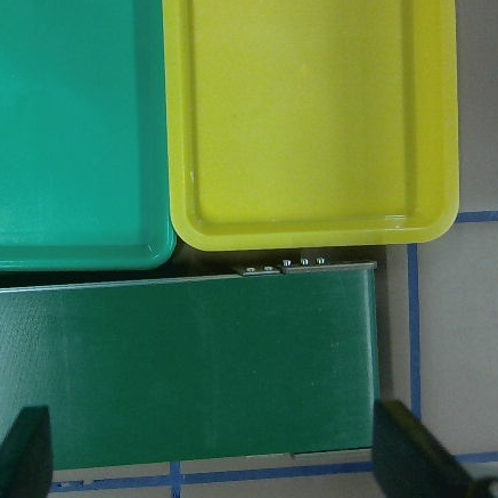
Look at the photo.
| axial distance tip to the green tray located at <27, 130> (meters) | 0.345 |
| axial distance tip to the yellow tray located at <311, 84> (meters) | 0.359 |
| left or right the yellow tray located at <311, 84> | right |
